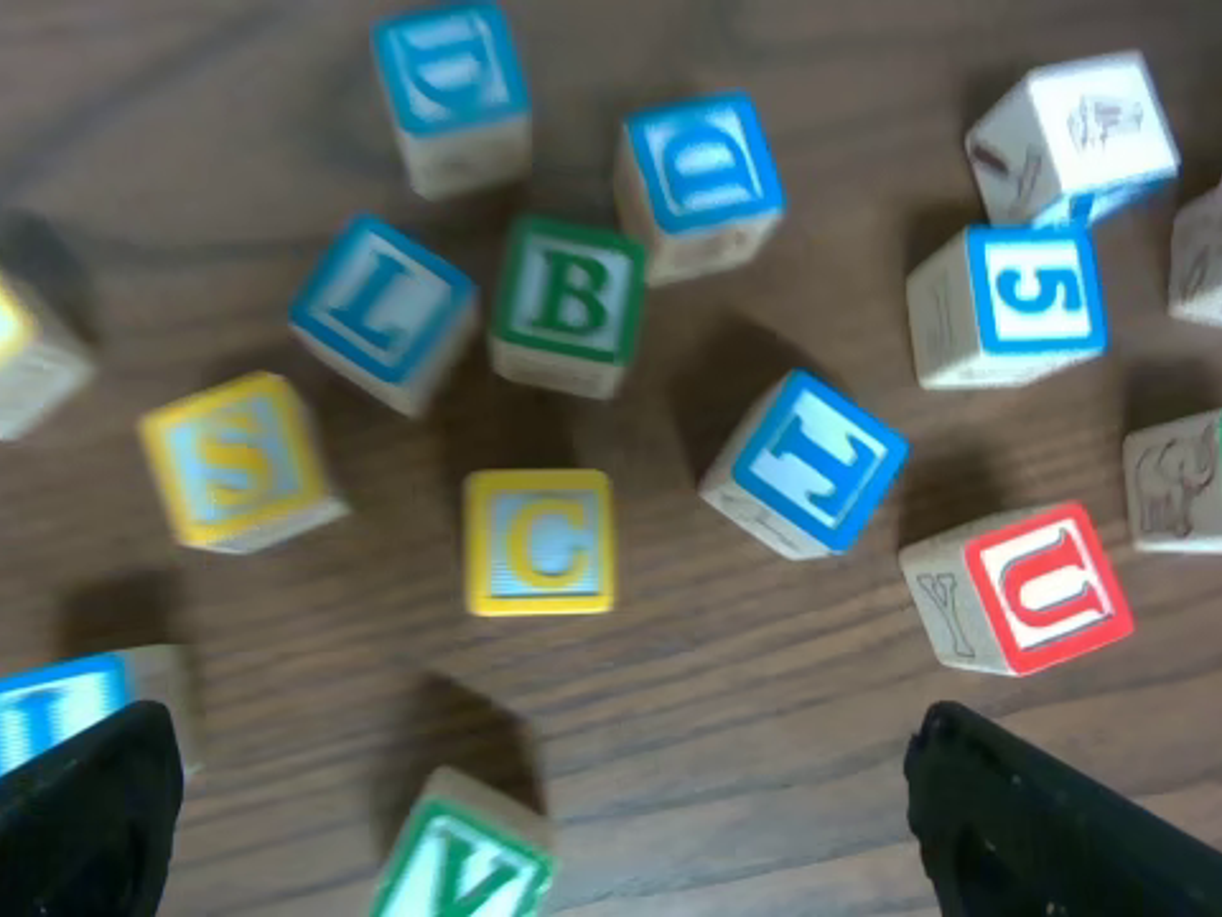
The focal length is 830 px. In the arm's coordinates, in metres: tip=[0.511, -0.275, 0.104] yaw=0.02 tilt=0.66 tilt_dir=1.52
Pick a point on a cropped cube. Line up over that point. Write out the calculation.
Cropped cube: pixel (1073, 151)
Where the gripper would land: (507, 690)
Offset right in the image ≈ 0.130 m
Offset up in the image ≈ 0.124 m
Image right, in the arm's axes = (cos(yaw), sin(yaw)) = (cos(0.02), sin(0.02)) = (1.000, 0.020)
Image up, in the arm's axes = (-sin(yaw), cos(yaw)) = (-0.020, 1.000)
Move = offset right · image right + offset up · image up = 0.130 · (1.000, 0.020) + 0.124 · (-0.020, 1.000) = (0.128, 0.127) m
Goal = tip + move = (0.511, -0.275) + (0.128, 0.127) = (0.639, -0.148) m
Distance to move = √(0.128² + 0.127²) = 0.180 m
Lined up to begin with (within 0.02 m)? 0.180 ≥ 0.02, so no
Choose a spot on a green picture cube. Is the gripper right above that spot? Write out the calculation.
Green picture cube: pixel (568, 314)
Where the gripper would land: (507, 690)
Offset right in the image ≈ 0.012 m
Offset up in the image ≈ 0.082 m
Image right, in the arm's axes = (cos(yaw), sin(yaw)) = (cos(0.02), sin(0.02)) = (1.000, 0.020)
Image up, in the arm's axes = (-sin(yaw), cos(yaw)) = (-0.020, 1.000)
Move = offset right · image right + offset up · image up = 0.012 · (1.000, 0.020) + 0.082 · (-0.020, 1.000) = (0.010, 0.082) m
Goal = tip + move = (0.511, -0.275) + (0.010, 0.082) = (0.521, -0.193) m
Distance to move = √(0.010² + 0.082²) = 0.083 m
Lined up (within 0.02 m)? 0.083 ≥ 0.02, so no
